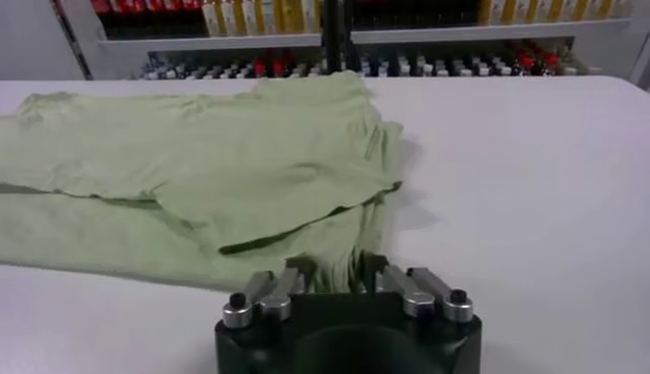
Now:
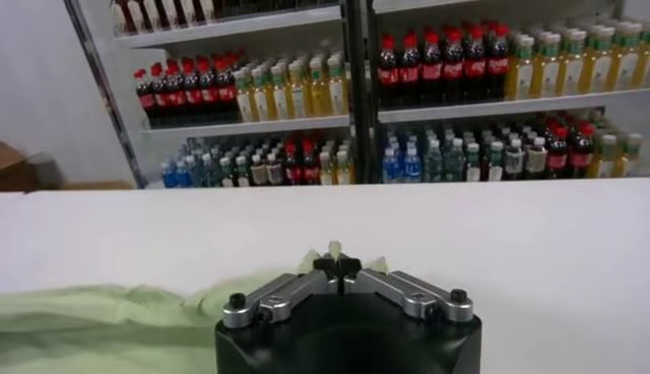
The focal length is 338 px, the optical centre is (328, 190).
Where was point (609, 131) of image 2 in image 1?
[572, 65]
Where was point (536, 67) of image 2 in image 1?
out of view
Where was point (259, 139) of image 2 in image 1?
[228, 60]
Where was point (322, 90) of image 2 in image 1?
[293, 5]
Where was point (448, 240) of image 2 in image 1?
[400, 118]
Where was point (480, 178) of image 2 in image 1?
hidden
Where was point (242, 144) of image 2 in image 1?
[209, 65]
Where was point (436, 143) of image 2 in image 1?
[407, 68]
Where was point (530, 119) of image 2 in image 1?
[501, 51]
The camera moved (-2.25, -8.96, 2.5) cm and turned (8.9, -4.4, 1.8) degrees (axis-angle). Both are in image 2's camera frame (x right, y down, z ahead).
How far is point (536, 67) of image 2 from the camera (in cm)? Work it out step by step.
Match in image 1: out of view, so can't triangulate
Depth ≈ 107.6 cm
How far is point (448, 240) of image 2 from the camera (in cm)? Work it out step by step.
Match in image 1: (400, 118)
Lens distortion: small
With the camera's turn undone = (400, 118) rotated by (-8.9, 4.4, -1.8) degrees = (424, 168)
Disparity in y = 168 - 240 = -72 px
Pixels from centre = 168 - 190 = -22 px
Depth = (focal length · move down - pixels from centre · move ahead) / disparity = (338 · (-8.96) - (-22) · 2.5) / (-72) = (-3028.48 - (-55)) / (-72) = -2973.48 / (-72) = 41.3 cm
